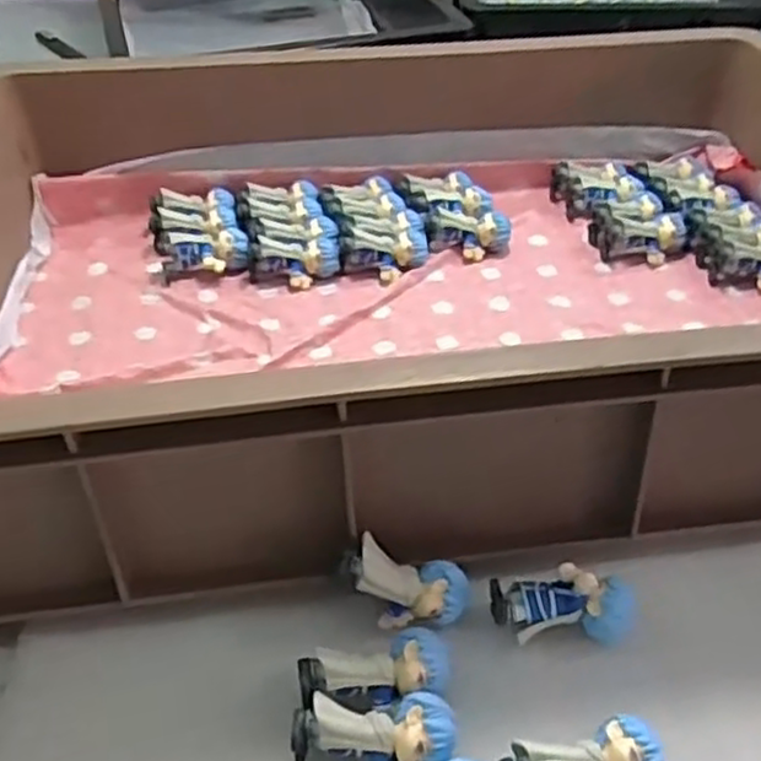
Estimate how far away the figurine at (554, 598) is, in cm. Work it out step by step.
Edges: (490, 605), (636, 605)
Real size: about 6.5 cm
Size in the image = 636 - 490 = 146 px
Focal length: about 840 px
Depth = focal length * real size / size in the image = 840 * 6.5 / 146 = 37.4 cm
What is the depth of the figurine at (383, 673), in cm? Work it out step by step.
Edges: (299, 686), (449, 656)
Real size: about 6.3 cm
Size in the image = sqrt((449 - 299)^2 + (686 - 656)^2) = 153 px
Depth = focal length * real size / size in the image = 840 * 6.3 / 153 = 34.6 cm
